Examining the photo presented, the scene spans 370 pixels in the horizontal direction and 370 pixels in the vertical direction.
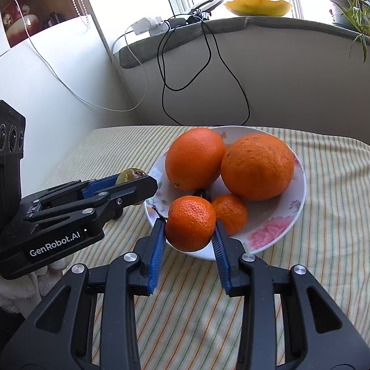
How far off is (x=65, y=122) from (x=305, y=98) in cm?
66.7

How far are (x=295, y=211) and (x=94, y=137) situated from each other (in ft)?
1.609

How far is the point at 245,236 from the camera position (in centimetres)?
14.5

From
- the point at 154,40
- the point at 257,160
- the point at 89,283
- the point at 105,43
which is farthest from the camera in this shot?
the point at 105,43

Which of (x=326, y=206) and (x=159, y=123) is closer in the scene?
(x=326, y=206)

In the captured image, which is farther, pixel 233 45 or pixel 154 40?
pixel 154 40

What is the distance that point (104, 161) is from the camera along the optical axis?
33.4 cm

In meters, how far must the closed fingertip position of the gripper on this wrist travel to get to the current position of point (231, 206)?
0.044

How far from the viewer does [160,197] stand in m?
0.199

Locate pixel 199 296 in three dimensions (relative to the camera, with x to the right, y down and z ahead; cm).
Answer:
(1.3, 10.2, 13.7)

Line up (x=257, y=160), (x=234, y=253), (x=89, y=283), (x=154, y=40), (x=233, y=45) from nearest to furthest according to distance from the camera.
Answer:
(x=89, y=283), (x=234, y=253), (x=257, y=160), (x=233, y=45), (x=154, y=40)

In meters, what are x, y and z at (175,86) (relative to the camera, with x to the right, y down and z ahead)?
(-0.029, -0.299, 0.472)

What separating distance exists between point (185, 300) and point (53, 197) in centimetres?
15.3

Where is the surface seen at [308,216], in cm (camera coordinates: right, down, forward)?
(13.2, 3.4, 15.2)

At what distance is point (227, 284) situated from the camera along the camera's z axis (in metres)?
0.068

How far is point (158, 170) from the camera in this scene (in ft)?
0.721

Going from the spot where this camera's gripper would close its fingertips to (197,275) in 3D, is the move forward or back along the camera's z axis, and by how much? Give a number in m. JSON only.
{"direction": "forward", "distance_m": 0.022}

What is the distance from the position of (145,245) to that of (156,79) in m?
0.536

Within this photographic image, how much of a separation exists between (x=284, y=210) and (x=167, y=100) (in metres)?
0.512

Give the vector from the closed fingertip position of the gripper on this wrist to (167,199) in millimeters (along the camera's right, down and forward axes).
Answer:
(-22, -17, 70)

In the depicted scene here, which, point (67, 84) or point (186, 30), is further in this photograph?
point (67, 84)

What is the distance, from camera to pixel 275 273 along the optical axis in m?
0.068

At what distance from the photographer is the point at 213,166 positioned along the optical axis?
0.575 ft

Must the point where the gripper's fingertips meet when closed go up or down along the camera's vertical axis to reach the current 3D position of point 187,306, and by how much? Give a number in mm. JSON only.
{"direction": "down", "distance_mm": 78}

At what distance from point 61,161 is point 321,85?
734 mm

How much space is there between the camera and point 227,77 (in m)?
0.391

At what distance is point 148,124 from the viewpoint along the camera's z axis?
0.656 m
